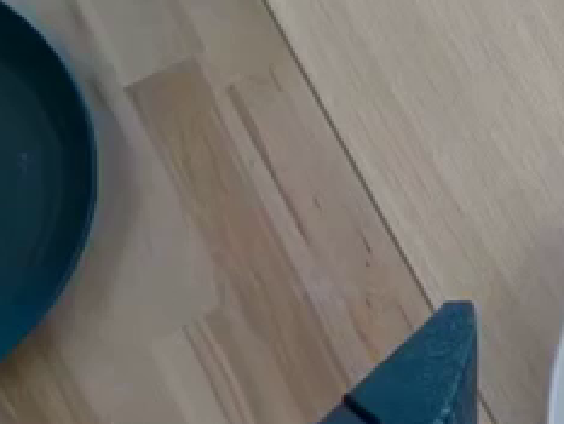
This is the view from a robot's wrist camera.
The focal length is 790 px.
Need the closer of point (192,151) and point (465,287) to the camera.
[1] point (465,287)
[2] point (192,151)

[1]

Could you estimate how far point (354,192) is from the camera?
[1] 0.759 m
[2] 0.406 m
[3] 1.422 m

[2]

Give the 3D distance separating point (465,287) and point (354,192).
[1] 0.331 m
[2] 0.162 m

[2]

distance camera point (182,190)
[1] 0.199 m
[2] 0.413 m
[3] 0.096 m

[2]

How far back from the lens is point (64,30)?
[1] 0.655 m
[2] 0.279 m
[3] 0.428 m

[3]

